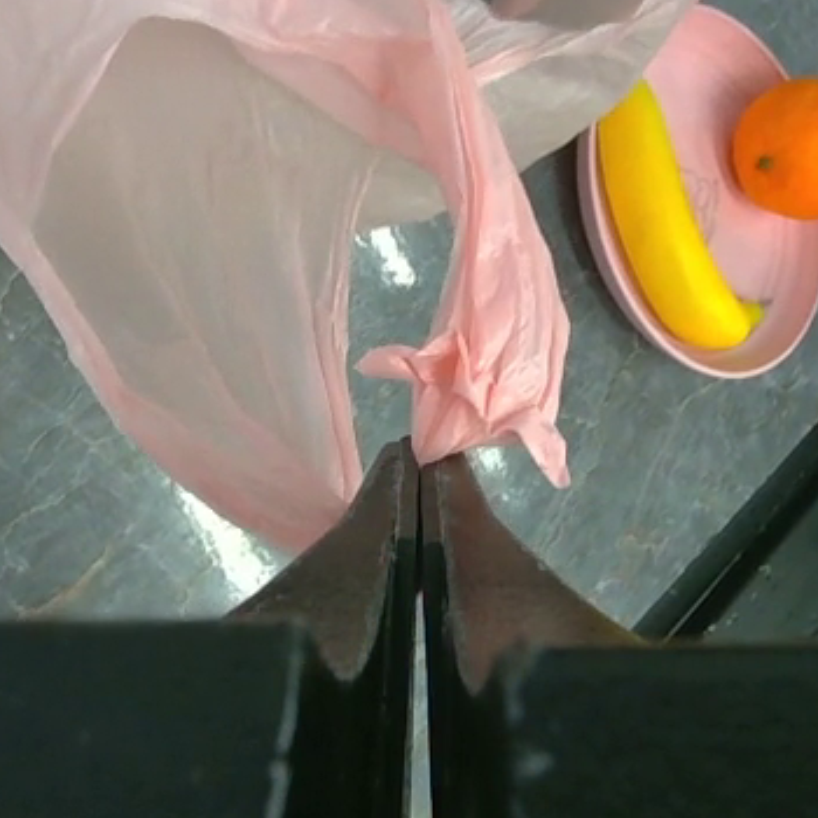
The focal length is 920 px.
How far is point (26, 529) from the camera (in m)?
0.301
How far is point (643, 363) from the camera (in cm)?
47.9
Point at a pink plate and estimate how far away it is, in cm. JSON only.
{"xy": [711, 66], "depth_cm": 51.2}
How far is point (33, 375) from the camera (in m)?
0.306
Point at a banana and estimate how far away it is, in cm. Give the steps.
Location: (681, 281)
Edges: (622, 247), (690, 212)
Size in the image = √((690 - 622)² + (247 - 212)²) = 76 px
Real size ≈ 3.7 cm
Depth = focal length × real size / size in the image = 920 × 3.7 / 76 = 44.8 cm
